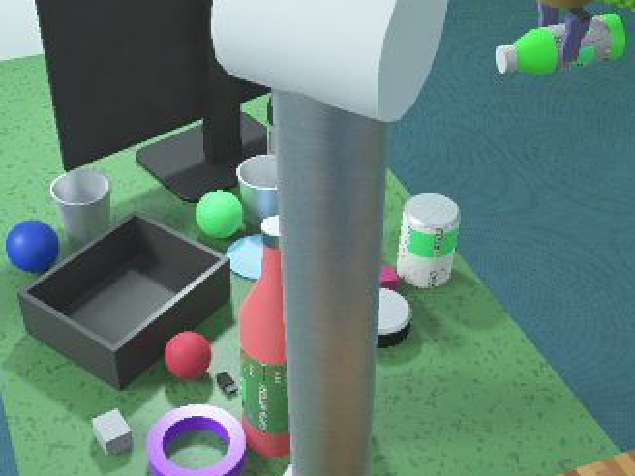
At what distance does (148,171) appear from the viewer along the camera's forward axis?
147.9 centimetres

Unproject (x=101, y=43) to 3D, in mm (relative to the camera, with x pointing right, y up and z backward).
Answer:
(-287, 258, -1266)

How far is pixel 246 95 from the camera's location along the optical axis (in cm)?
149.0

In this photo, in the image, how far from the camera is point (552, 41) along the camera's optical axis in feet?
3.523

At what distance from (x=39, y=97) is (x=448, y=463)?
38.91 inches

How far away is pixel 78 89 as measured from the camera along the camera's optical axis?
1279 mm

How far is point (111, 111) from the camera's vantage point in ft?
4.372

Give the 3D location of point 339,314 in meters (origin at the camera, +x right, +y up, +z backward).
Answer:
(0.015, -0.051, -0.636)

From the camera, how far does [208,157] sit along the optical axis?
148.4cm

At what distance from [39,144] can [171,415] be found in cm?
64.7

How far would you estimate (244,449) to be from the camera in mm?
1044

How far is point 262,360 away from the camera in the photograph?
3.175 ft

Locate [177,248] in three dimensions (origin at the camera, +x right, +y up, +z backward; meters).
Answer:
(-0.188, -0.014, -1.266)

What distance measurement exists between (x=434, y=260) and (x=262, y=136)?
16.90 inches

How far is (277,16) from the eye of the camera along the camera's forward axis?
1.588ft
